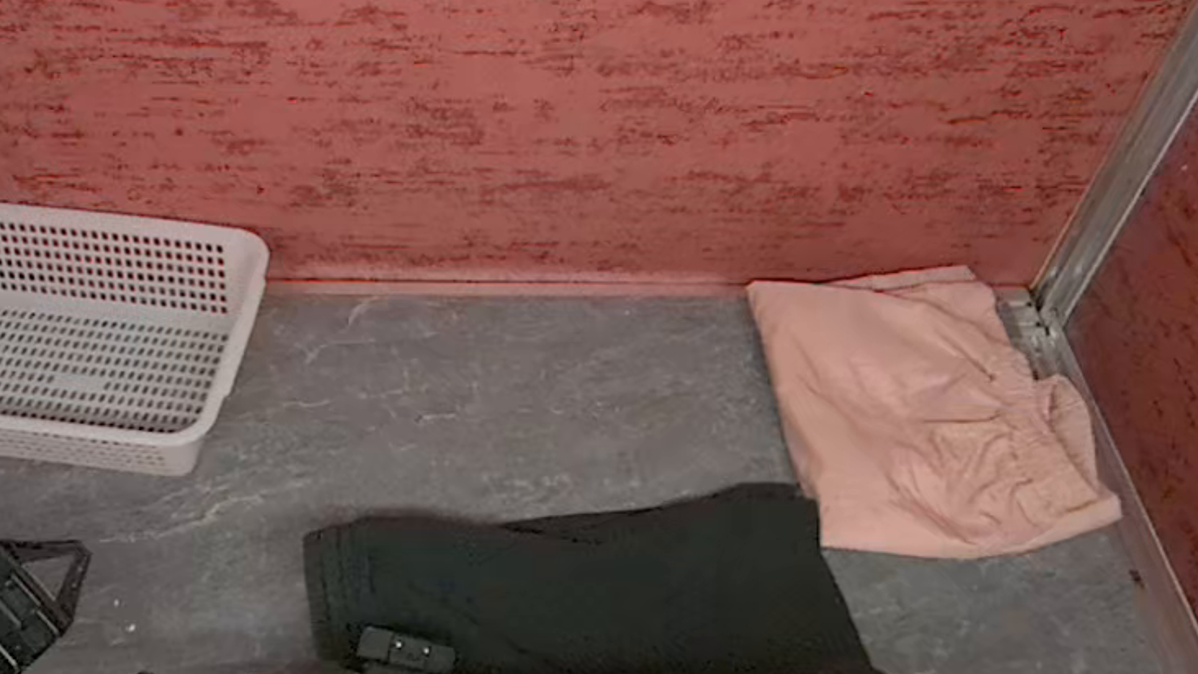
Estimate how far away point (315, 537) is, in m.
0.95
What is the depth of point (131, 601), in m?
1.01
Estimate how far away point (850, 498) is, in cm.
104.9
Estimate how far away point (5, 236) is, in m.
1.17
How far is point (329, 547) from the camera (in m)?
0.93
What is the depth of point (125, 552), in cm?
103.5
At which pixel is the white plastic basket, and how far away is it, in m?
(95, 337), 1.188 m
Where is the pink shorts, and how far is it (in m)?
(917, 424), 1.102 m
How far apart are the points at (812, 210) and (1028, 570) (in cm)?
40.6
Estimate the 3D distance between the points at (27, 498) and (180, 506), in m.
0.14
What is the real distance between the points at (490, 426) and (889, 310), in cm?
41.3
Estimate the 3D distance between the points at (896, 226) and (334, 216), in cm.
57.1
